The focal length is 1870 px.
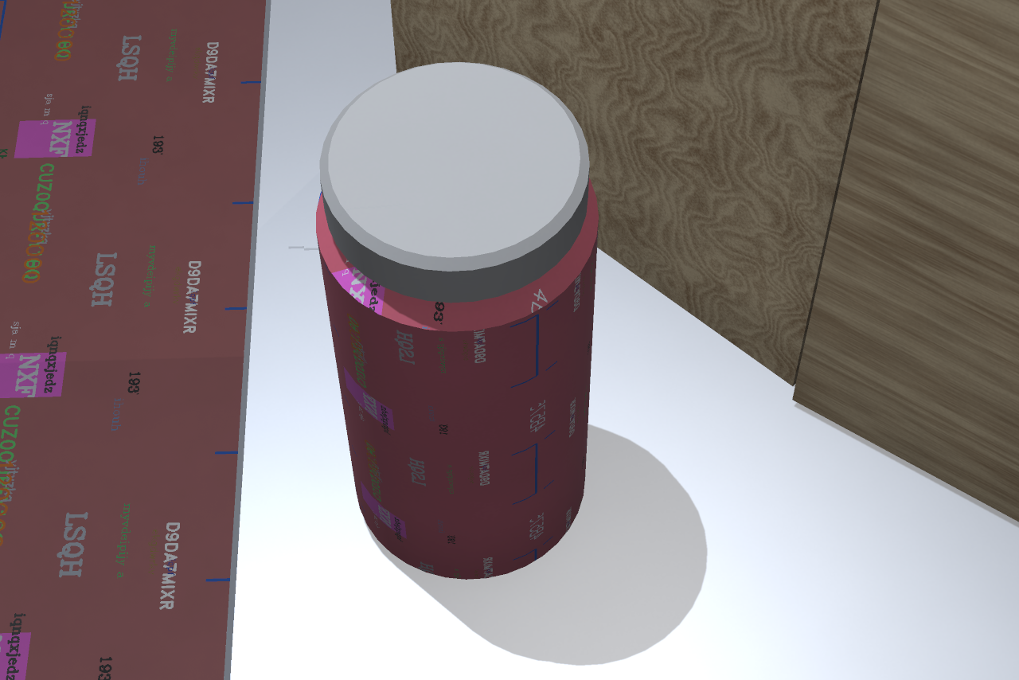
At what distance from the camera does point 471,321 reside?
391mm

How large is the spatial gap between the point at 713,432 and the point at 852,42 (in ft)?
0.46

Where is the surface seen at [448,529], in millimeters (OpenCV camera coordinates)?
(-15, 47, 464)

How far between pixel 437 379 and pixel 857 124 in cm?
11.2

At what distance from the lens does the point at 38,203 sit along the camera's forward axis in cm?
165.4

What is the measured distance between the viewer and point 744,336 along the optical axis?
1.728 ft

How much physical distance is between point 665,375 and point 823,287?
6.9 cm

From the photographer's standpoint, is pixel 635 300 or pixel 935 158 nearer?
pixel 935 158

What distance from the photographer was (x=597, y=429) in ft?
1.70

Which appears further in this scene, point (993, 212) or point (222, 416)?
point (222, 416)

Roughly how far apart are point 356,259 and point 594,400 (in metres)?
0.15

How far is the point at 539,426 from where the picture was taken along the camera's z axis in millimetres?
434

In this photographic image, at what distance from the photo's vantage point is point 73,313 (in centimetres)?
158.7

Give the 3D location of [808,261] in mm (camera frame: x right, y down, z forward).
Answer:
(77, -20, 481)

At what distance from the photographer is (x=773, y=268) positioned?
0.49 meters

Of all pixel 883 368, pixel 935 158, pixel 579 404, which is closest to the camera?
pixel 935 158

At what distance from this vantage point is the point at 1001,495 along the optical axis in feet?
1.62
